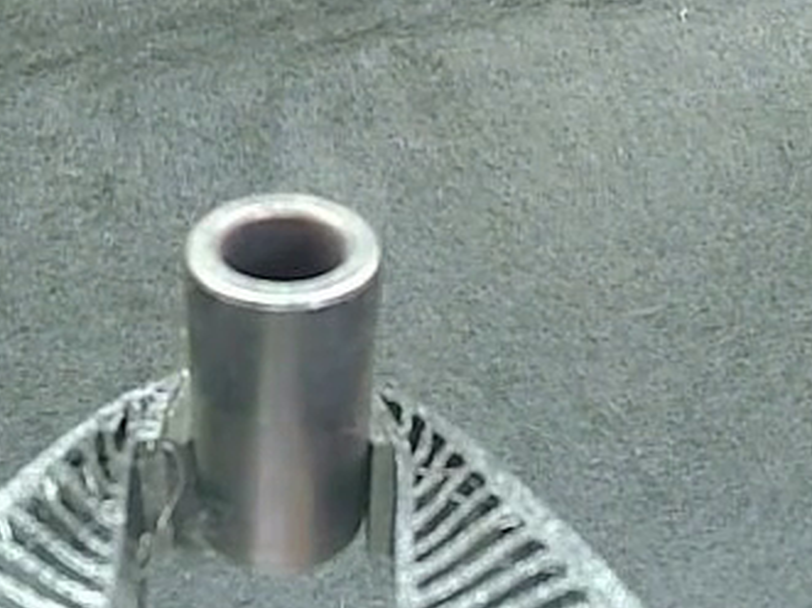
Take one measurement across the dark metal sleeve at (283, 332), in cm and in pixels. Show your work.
Actual size: about 4.0 cm
Edges: (283, 194), (283, 572)
Size in pixels = 572 - 194 = 378 px
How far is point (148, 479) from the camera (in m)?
0.11
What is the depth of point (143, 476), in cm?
11.0
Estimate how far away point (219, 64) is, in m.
0.24
